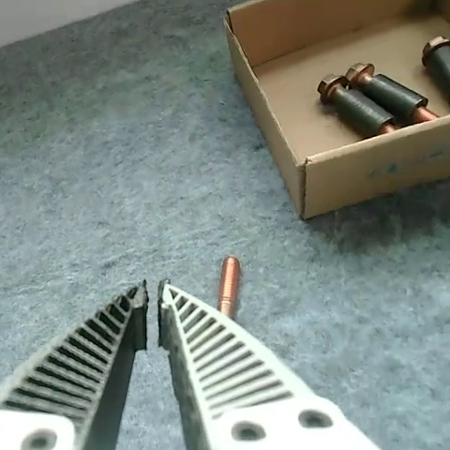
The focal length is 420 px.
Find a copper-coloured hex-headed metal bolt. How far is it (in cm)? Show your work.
Pixel: (395, 97)
Opposite edges: (384, 107), (398, 84)
Size in the image = √((398 - 384)² + (107 - 84)²) = 27 px
Physical size ≈ 1.6 cm
Depth = focal length · physical size / size in the image = 420 · 1.6 / 27 = 24.9 cm
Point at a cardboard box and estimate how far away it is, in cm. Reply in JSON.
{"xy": [287, 42], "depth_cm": 31.4}
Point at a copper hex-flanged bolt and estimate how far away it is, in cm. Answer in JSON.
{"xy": [360, 112], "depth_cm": 25.8}
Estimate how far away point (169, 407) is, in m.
0.214
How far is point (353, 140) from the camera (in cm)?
26.6
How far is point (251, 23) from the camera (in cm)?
29.6
